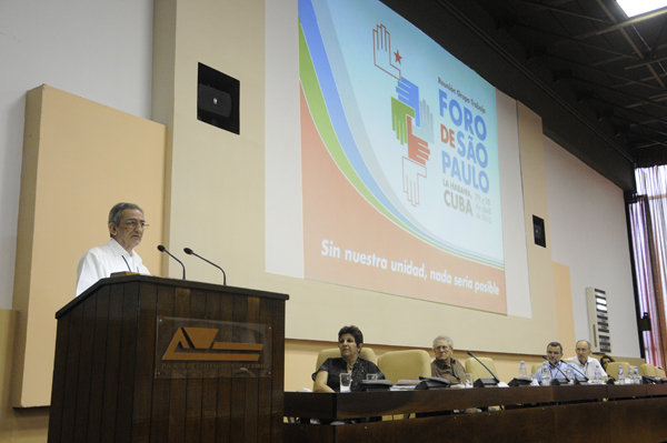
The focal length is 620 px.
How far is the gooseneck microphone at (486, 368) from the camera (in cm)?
326.9
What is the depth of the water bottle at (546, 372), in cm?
406.2
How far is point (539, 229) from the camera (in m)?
7.70
